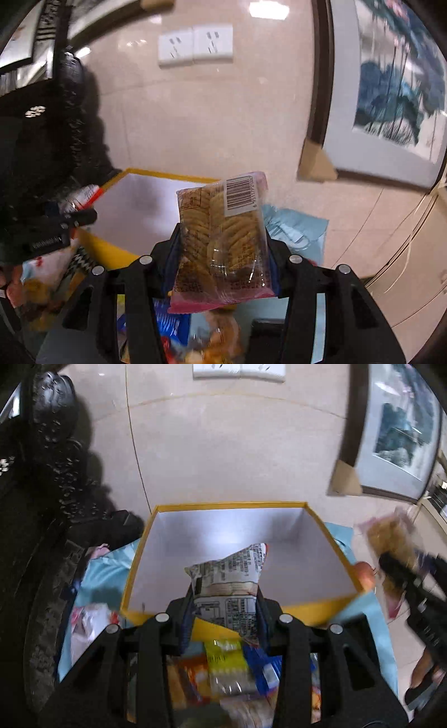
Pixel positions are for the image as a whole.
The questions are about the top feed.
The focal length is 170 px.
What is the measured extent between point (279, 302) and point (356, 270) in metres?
0.72

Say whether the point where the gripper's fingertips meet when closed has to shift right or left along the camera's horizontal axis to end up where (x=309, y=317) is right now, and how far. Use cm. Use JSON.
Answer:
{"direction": "right", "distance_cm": 2.8}

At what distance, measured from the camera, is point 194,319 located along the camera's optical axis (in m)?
0.21

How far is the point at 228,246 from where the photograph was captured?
0.09 metres

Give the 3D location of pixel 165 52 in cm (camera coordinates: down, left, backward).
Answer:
(-29.7, 12.8, -29.2)

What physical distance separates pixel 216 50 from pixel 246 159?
26.6 cm

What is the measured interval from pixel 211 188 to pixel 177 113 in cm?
31.9

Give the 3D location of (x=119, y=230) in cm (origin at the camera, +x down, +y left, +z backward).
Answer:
(11.7, 25.6, -36.0)

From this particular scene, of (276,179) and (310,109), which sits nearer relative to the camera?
(310,109)

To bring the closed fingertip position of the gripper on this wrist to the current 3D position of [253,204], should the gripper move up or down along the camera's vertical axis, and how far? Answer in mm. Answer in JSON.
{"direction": "up", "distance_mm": 23}

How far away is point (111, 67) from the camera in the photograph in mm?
321

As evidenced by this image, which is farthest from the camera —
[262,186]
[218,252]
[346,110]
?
[346,110]

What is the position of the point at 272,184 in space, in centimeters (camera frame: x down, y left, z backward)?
(0.5, -13.0, -43.1)

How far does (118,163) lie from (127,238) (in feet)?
0.86

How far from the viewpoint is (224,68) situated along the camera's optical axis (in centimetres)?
30.5

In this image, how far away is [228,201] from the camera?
0.365ft

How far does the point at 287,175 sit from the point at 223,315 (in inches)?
13.50

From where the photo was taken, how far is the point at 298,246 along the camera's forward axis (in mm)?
350

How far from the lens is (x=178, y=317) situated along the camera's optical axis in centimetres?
19.5

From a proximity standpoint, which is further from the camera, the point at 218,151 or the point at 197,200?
the point at 218,151

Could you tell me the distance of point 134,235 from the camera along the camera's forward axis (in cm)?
35.5

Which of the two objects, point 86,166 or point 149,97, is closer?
point 149,97

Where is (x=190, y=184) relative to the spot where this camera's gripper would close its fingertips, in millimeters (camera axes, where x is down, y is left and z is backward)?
(-32, 73, -258)

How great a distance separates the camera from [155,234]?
366 millimetres

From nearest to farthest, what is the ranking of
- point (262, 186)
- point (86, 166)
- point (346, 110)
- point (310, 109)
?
1. point (262, 186)
2. point (346, 110)
3. point (310, 109)
4. point (86, 166)

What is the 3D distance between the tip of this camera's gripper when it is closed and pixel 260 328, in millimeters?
213
